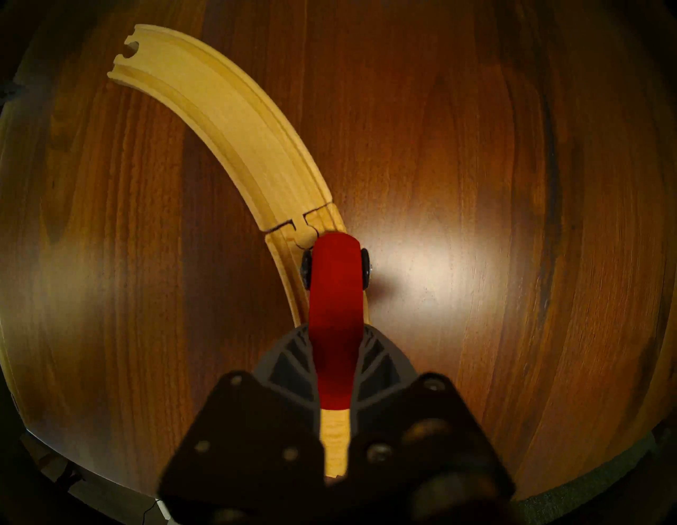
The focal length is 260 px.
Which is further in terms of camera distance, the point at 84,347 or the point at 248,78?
the point at 84,347

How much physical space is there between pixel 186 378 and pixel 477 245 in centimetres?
19.3

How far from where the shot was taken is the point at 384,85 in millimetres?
131

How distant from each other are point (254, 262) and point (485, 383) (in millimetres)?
161

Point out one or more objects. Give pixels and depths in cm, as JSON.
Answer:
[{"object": "train car", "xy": [335, 312], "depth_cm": 10.6}]

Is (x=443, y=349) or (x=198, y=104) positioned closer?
(x=198, y=104)

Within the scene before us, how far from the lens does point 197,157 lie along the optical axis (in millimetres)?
135

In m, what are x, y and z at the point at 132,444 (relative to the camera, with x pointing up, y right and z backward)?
(-0.141, -0.154, -0.156)

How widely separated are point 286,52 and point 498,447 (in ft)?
0.956

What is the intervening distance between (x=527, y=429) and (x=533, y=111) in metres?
0.217

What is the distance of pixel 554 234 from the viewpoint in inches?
5.56

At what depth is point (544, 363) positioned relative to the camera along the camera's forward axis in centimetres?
15.1

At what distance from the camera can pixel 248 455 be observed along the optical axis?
0.051 metres

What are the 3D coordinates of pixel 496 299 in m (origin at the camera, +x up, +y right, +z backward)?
(-0.024, 0.097, -0.145)

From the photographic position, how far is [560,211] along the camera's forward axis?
5.49 inches

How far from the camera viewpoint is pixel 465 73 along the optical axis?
5.13 inches

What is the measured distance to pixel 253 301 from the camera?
5.68 inches
